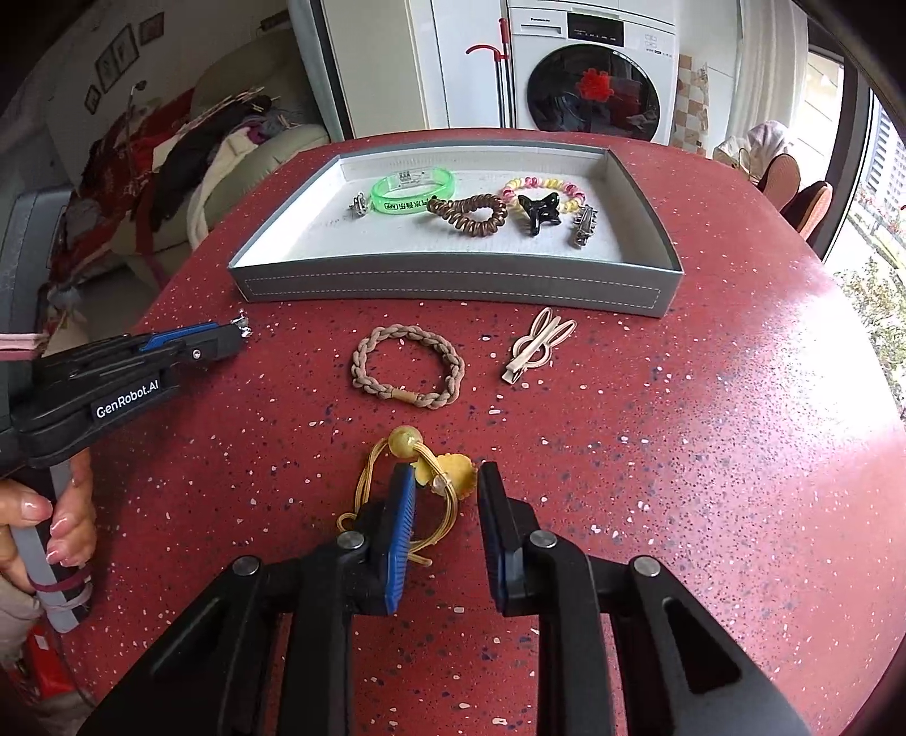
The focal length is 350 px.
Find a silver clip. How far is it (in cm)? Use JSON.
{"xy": [548, 333], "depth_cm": 17.9}
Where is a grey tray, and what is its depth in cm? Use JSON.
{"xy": [312, 249], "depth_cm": 25.5}
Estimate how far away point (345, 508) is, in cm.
14.1
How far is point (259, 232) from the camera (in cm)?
22.7
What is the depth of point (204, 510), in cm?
14.5
